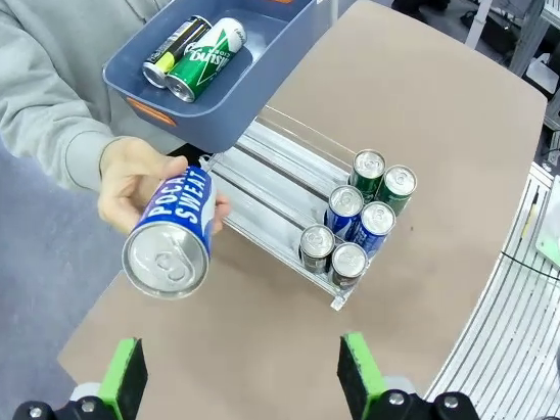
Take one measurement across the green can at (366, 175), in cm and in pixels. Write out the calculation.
Physical size: about 4.9 cm
Edge pixels: (351, 171), (381, 180)
Size in the image = sqrt((381 - 351)^2 + (180 - 171)^2) = 31 px
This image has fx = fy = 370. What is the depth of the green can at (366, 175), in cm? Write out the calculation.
Depth = focal length * physical size / size in the image = 370 * 4.9 / 31 = 58.5 cm
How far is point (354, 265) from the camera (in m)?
0.512
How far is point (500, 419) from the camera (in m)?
0.592
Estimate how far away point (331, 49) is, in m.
0.807
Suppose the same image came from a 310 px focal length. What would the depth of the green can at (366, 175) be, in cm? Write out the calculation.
Depth = focal length * physical size / size in the image = 310 * 4.9 / 31 = 49.0 cm
